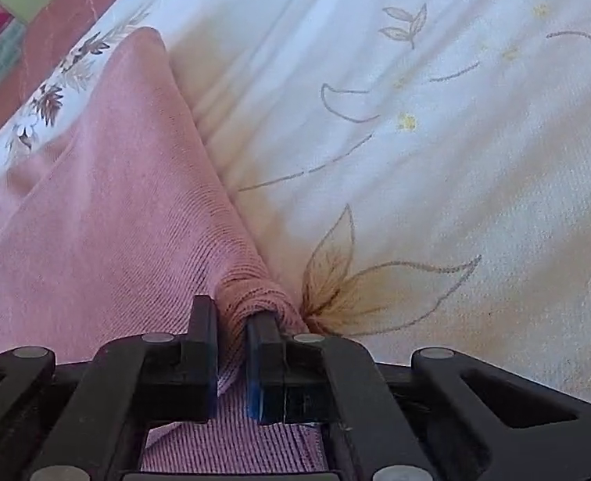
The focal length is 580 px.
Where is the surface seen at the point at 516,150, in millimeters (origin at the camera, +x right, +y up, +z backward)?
(64, 24, -158)

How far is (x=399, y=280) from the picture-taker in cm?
16.4

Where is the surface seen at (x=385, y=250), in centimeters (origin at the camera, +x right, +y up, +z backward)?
(2.6, -0.3, -17.1)

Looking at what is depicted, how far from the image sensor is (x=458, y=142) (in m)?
0.171

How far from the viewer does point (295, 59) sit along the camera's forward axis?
9.26 inches

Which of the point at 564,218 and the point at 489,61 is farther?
the point at 489,61

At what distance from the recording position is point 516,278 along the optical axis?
5.62 inches

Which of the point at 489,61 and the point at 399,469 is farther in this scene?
the point at 489,61

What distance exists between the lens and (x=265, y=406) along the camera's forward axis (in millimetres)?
98

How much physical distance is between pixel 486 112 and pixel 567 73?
1.11 inches

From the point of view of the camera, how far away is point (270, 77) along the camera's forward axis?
23.8cm

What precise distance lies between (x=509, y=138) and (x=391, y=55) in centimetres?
6.4

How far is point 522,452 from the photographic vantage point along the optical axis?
0.064 meters

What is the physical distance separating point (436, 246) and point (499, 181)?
0.026 metres

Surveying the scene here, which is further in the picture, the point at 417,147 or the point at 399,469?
the point at 417,147

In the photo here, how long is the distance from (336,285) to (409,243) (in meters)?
0.026

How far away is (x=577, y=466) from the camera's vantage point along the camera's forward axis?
0.061 metres

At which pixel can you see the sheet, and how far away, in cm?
(545, 22), 16.8 cm
